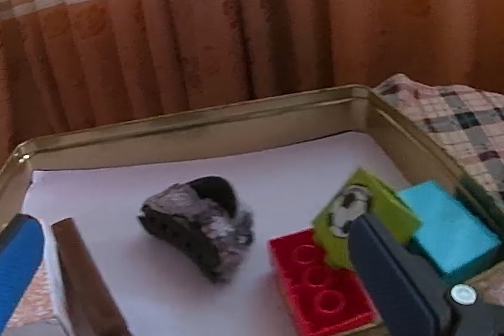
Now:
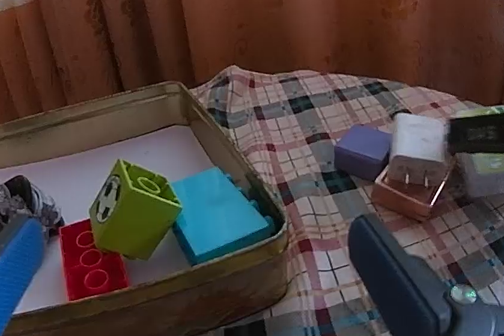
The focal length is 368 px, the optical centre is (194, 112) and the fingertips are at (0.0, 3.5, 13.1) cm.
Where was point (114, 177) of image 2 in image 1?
[356, 186]
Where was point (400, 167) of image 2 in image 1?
out of view
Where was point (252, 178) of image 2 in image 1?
[477, 193]
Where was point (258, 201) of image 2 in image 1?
[484, 217]
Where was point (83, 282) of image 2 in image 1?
[313, 304]
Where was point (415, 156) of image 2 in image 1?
out of view
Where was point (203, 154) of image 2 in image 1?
[391, 164]
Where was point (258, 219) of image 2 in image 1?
[489, 236]
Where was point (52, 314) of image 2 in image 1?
out of view
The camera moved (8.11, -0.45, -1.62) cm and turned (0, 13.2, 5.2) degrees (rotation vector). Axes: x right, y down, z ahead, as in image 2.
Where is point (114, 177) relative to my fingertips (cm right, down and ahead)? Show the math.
Match in image 1: (356, 186)
Lens distortion: too large to triangulate
Depth ≈ 18.4 cm
Right of the camera = (x - centre x) * depth / focal length = (114 - 194) * 18.4 / 368 = -4.0 cm
Down from the camera = (y - centre y) * depth / focal length = (177 - 112) * 18.4 / 368 = 3.2 cm
Offset = (right, down, depth) - fingertips = (-4.0, 3.2, 18.4) - (0.0, 3.5, 13.1) = (-4.0, -0.3, 5.3) cm
If I closed now, would that point be between the fingertips? no
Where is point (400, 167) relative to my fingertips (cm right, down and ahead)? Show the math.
Match in image 1: out of view, so can't triangulate
Depth ≈ 20.3 cm
Right of the camera ≈ 12.9 cm
Down from the camera ≈ 3.5 cm
Offset = (right, down, depth) - fingertips = (12.9, 3.5, 20.3) - (0.0, 3.5, 13.1) = (12.9, 0.0, 7.2) cm
If I closed now, would that point be between the fingertips? no
